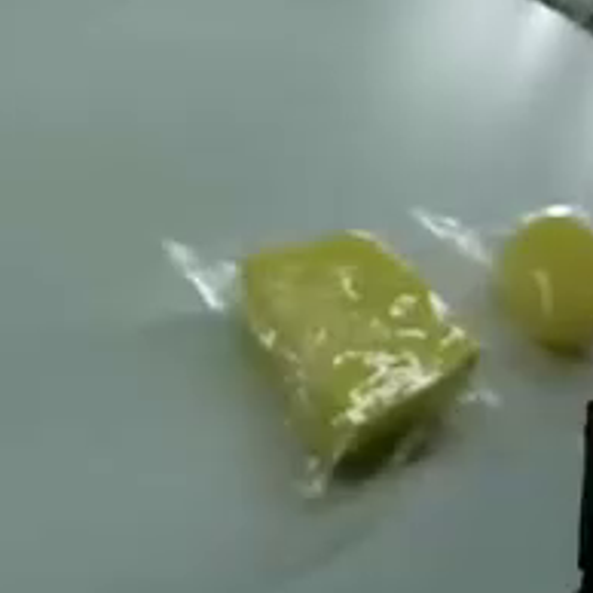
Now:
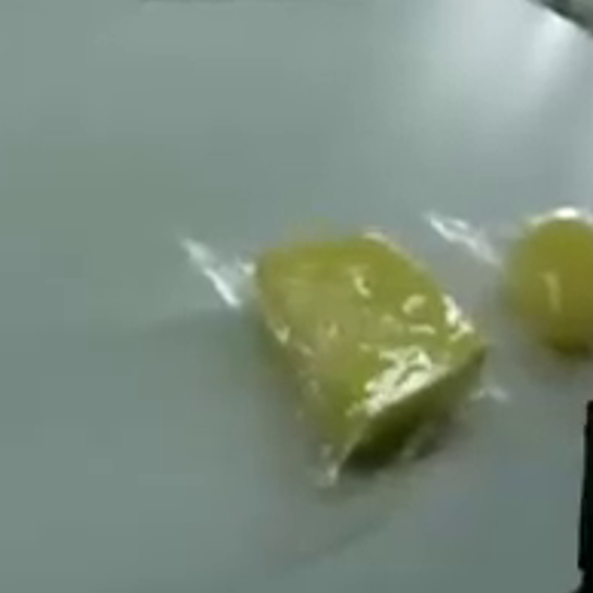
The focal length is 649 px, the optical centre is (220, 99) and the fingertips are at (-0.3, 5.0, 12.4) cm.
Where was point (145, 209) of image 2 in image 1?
[129, 208]
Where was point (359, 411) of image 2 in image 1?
[344, 420]
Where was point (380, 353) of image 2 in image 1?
[367, 358]
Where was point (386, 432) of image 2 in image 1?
[374, 439]
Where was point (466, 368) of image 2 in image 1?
[456, 372]
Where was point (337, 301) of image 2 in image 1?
[325, 304]
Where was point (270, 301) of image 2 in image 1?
[255, 304]
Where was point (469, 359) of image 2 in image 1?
[459, 363]
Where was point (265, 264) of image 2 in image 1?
[250, 266]
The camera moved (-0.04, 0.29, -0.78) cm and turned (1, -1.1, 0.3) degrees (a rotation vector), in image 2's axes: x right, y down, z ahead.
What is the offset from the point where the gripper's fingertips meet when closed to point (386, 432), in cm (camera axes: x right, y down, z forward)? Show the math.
In image 1: (374, 439)
Lens distortion: large, but it has little effect on this depth
Without the rotation = (374, 439) rotated by (-1, 1.1, -0.3) degrees = (391, 454)
Disparity in y = 454 − 432 = 22 px
Pixels from centre = 454 − 99 = 355 px
Depth = (focal length × move down − pixels from centre × move ahead) ÷ disparity = (649 × 0.29 − 355 × (-0.78)) ÷ 22 = (188.21 − (-276.9)) ÷ 22 = 465.11 ÷ 22 = 21.1 cm
Right of the camera ≈ 6.1 cm
Down from the camera ≈ 12.3 cm
Offset = (right, down, depth) − fingertips = (6.1, 12.3, 21.1) − (-0.3, 5.0, 12.4) = (6.4, 7.3, 8.7) cm
Between the fingers? no
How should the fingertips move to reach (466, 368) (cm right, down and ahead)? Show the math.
In image 1: (456, 372)
Lens distortion: large, but it has little effect on this depth
Without the rotation = (456, 372) rotated by (-1, 1.1, -0.3) degrees = (474, 386)
Disparity in y = 386 − 368 = 18 px
Pixels from centre = 386 − 99 = 287 px
Depth = (focal length × move down − pixels from centre × move ahead) ÷ disparity = (649 × 0.29 − 287 × (-0.78)) ÷ 18 = (188.21 − (-223.86)) ÷ 18 = 412.07 ÷ 18 = 22.9 cm
Right of the camera ≈ 9.7 cm
Down from the camera ≈ 10.7 cm
Offset = (right, down, depth) − fingertips = (9.7, 10.7, 22.9) − (-0.3, 5.0, 12.4) = (10.0, 5.7, 10.5) cm
Between the fingers? no
